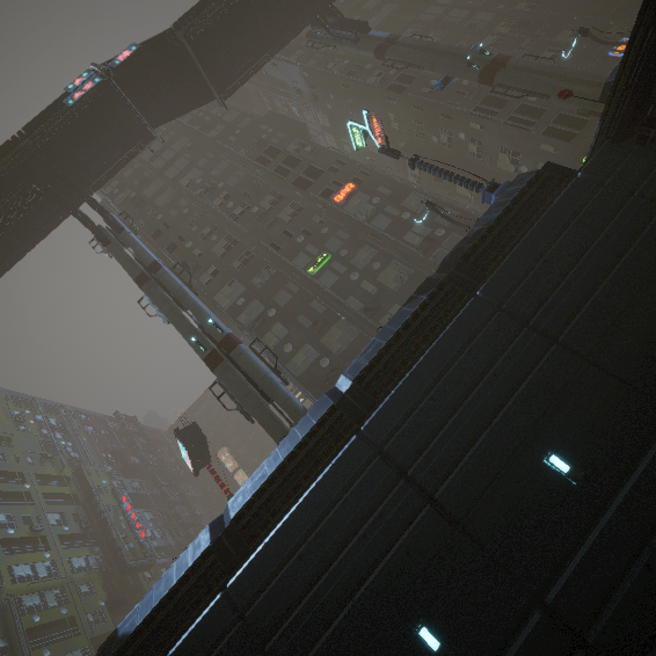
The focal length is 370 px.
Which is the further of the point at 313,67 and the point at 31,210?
the point at 313,67

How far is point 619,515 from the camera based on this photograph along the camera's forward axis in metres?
9.07

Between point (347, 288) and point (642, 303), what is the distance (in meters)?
17.2

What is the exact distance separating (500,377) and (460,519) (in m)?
4.16

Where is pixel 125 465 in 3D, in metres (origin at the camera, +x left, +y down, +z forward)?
(33.61, 22.75, 62.56)

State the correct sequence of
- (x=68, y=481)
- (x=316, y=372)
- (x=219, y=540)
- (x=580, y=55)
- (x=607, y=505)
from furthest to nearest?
(x=68, y=481)
(x=580, y=55)
(x=316, y=372)
(x=219, y=540)
(x=607, y=505)

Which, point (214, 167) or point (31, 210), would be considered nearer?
point (31, 210)

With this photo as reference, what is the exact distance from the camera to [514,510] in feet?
32.5

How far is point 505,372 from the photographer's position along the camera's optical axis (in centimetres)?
1117

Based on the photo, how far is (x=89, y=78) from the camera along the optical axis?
2459 cm

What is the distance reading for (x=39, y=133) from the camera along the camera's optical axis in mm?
25170

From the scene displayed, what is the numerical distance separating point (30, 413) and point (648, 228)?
69.6 m

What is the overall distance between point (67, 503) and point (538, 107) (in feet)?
208

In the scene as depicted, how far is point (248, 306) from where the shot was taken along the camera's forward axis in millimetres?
28112

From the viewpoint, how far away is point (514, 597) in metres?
9.22

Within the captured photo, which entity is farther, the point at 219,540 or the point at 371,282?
the point at 371,282

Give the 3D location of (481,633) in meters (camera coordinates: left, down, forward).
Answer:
(-3.71, 7.35, 9.14)

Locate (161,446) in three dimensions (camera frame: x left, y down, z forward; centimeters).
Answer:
(3516, 2503, 7943)

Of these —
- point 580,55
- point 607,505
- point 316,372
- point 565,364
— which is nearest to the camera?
point 607,505

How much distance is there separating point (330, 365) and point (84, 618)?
36220 mm

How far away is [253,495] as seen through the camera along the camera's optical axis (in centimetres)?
1251

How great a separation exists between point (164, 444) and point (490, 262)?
269 ft

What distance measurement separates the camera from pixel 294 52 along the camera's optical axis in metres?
41.2
